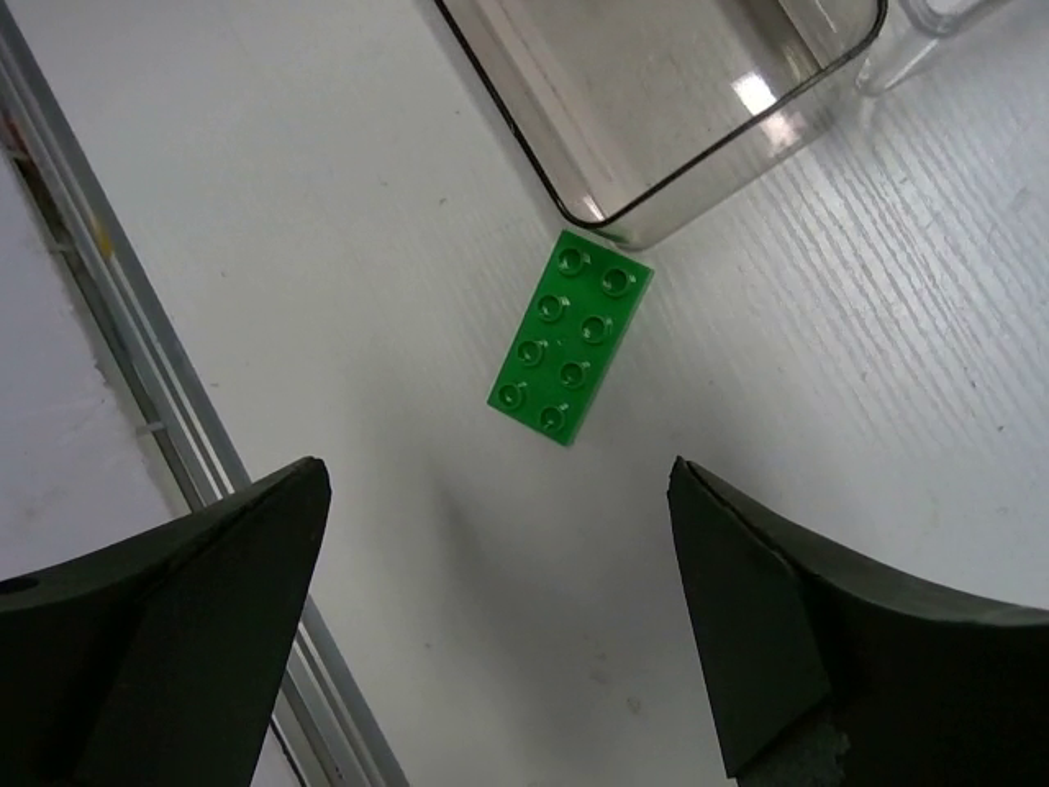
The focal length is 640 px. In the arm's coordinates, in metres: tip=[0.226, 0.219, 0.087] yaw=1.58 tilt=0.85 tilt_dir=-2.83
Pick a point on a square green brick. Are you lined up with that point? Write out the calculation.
Square green brick: at (592, 287)
Where the gripper would land if it went straight down: (568, 437)
Gap right in the picture ≈ 0.007 m
Gap up in the picture ≈ 0.048 m
Picture right, in the arm's axes = (cos(yaw), sin(yaw)) = (cos(1.58), sin(1.58)) = (-0.009, 1.000)
Picture up, in the arm's axes = (-sin(yaw), cos(yaw)) = (-1.000, -0.009)
Move = gap right × picture right + gap up × picture up = 0.007 × (-0.009, 1.000) + 0.048 × (-1.000, -0.009) = (-0.048, 0.007) m
New position = tip + move = (0.226, 0.219) + (-0.048, 0.007) = (0.178, 0.226) m
Distance to move = √((-0.048)² + 0.007²) = 0.049 m
Lined up (within 0.02 m)? 0.049 ≥ 0.02, so no
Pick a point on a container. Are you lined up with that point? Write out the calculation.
Container: at (646, 107)
Where the gripper would land if it went straight down: (568, 437)
Gap right in the picture ≈ 0.022 m
Gap up in the picture ≈ 0.104 m
Picture right, in the arm's axes = (cos(yaw), sin(yaw)) = (cos(1.58), sin(1.58)) = (-0.009, 1.000)
Picture up, in the arm's axes = (-sin(yaw), cos(yaw)) = (-1.000, -0.009)
Move = gap right × picture right + gap up × picture up = 0.022 × (-0.009, 1.000) + 0.104 × (-1.000, -0.009) = (-0.104, 0.021) m
New position = tip + move = (0.226, 0.219) + (-0.104, 0.021) = (0.122, 0.240) m
Distance to move = √((-0.104)² + 0.021²) = 0.106 m
Lined up (within 0.02 m)? 0.106 ≥ 0.02, so no
